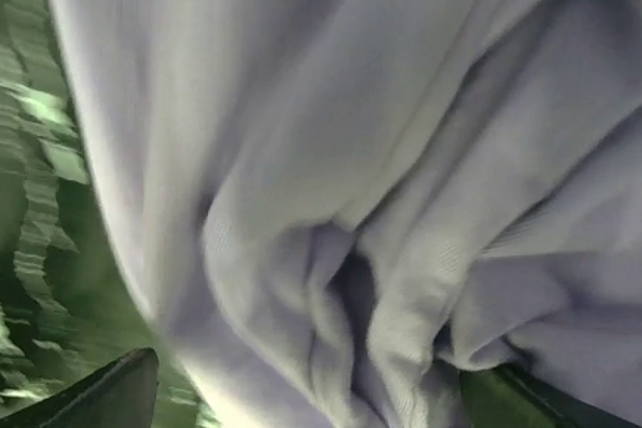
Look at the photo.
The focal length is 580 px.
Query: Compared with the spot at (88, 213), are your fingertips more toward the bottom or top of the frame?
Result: Bottom
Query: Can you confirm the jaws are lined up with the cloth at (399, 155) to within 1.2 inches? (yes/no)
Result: No
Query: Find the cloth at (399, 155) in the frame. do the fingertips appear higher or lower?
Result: Lower
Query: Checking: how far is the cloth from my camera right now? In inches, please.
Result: 4.2 inches
